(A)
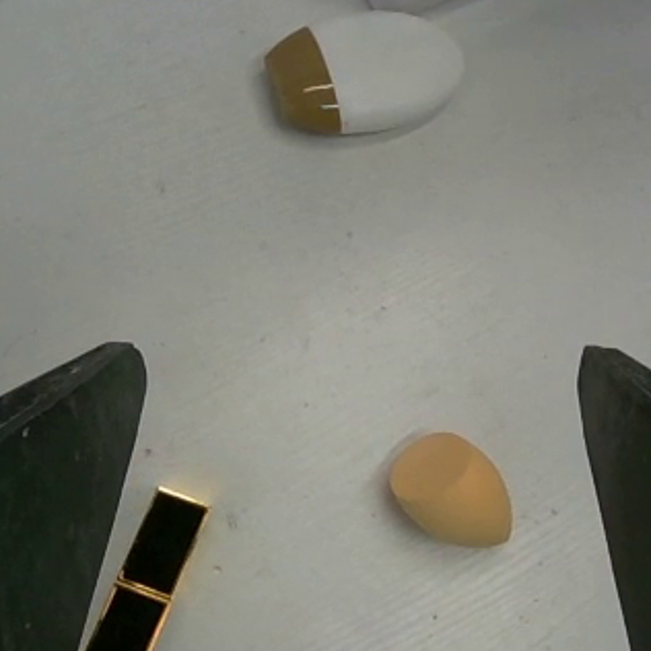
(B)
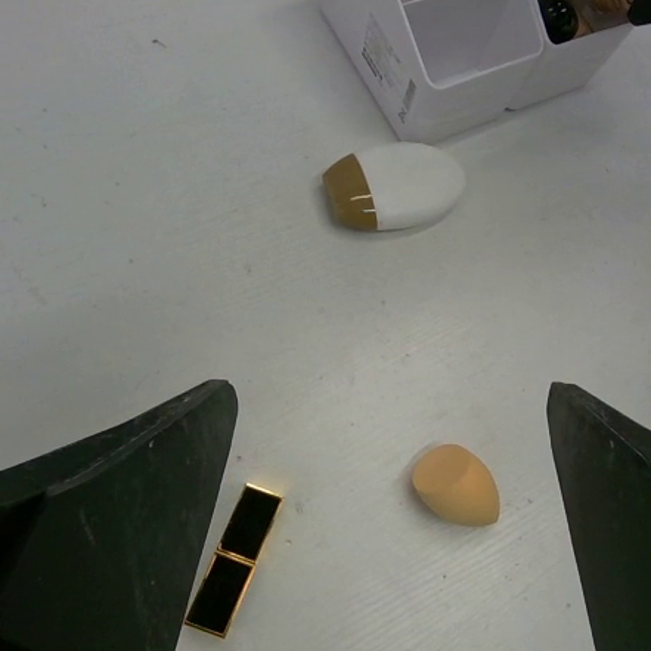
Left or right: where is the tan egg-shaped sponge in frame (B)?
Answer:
right
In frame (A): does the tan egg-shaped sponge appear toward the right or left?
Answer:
right
